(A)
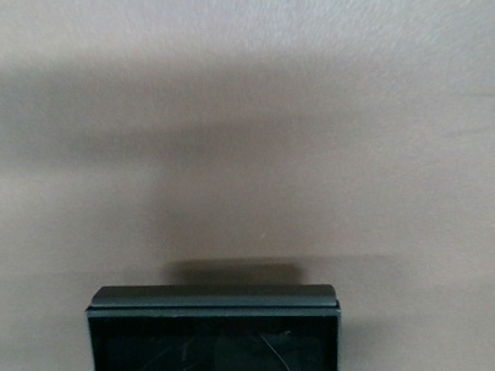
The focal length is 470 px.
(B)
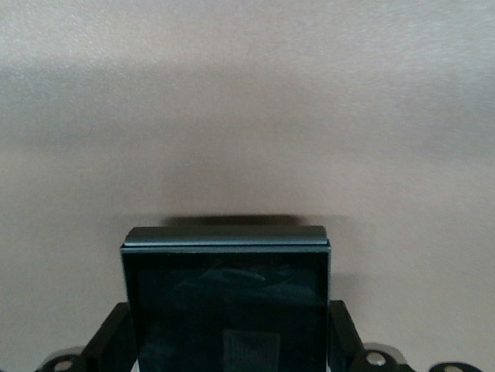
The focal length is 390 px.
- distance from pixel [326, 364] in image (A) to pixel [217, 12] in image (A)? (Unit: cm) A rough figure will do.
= 10
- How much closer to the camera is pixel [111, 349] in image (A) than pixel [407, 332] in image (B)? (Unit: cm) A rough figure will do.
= 4
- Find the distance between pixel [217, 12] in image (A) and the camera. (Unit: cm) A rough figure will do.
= 14
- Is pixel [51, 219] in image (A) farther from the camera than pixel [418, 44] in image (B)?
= Yes
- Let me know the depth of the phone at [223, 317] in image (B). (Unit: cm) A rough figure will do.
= 14
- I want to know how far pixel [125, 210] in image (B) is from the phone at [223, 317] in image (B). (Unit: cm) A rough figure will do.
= 6
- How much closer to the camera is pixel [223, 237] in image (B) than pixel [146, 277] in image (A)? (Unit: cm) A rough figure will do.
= 3
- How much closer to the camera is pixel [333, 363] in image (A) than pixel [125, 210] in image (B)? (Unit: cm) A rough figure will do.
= 3
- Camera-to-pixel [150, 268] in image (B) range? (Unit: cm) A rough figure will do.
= 13
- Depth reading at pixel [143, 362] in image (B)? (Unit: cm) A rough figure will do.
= 15
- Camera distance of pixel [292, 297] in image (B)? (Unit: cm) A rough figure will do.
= 13
